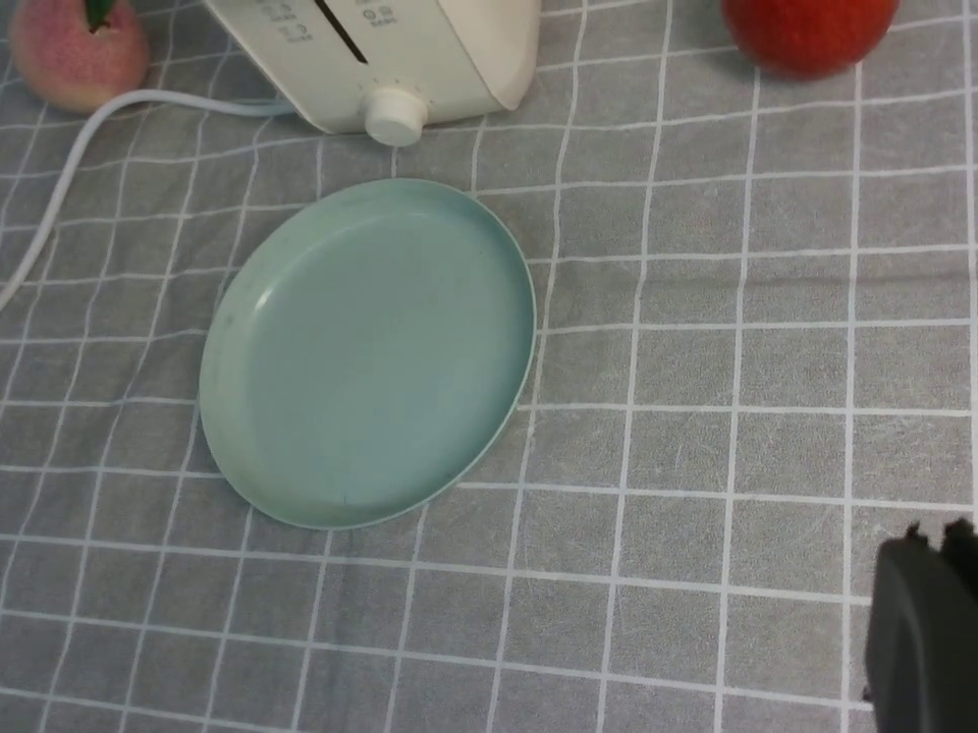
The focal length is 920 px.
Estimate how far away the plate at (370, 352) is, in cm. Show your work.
Actual span ≈ 18.9 cm
Edges: (248, 502), (485, 206)
Span in pixels = √((485 - 248)² + (502 - 206)²) = 379 px
Depth = focal length · actual span / span in pixels = 920 · 18.9 / 379 = 45.9 cm
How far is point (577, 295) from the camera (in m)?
0.45
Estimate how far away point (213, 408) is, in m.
0.48
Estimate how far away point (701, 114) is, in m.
0.47
